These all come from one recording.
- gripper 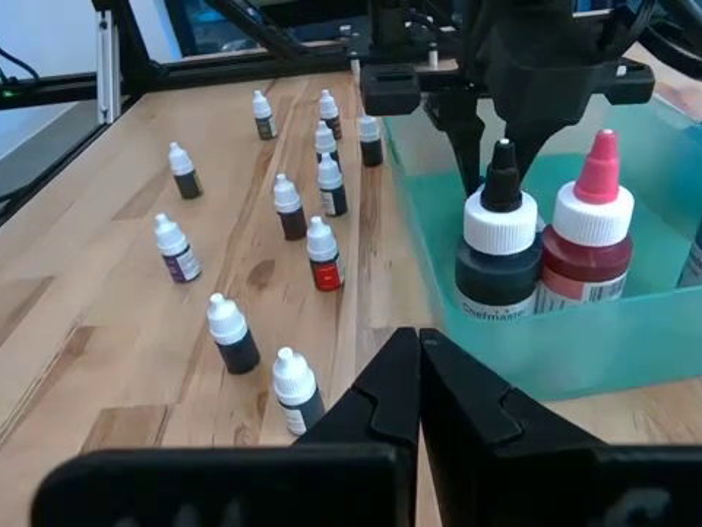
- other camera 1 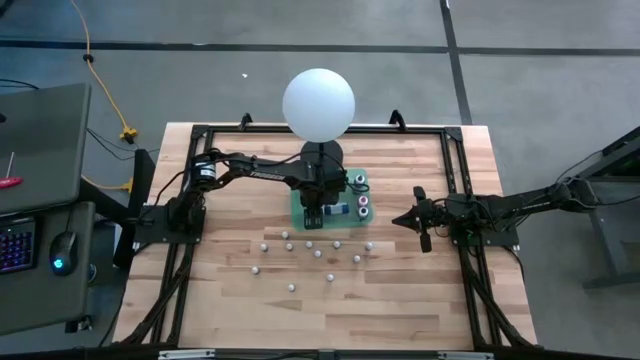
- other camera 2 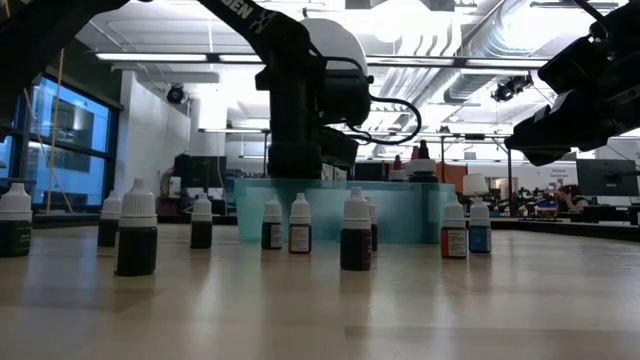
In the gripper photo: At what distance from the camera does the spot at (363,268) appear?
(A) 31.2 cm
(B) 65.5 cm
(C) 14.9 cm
(A) 31.2 cm

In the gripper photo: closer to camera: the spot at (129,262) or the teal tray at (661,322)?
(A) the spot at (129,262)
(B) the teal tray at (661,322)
(B) the teal tray at (661,322)

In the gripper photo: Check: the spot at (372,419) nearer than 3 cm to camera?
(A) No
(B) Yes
(A) No

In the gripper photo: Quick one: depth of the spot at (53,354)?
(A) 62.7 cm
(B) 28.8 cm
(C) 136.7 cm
(B) 28.8 cm

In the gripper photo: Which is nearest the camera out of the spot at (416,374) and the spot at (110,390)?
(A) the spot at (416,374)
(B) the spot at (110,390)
(A) the spot at (416,374)

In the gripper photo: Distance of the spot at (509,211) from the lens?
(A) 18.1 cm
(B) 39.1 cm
(A) 18.1 cm

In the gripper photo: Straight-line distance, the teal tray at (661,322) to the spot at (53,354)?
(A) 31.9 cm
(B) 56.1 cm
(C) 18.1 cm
(A) 31.9 cm

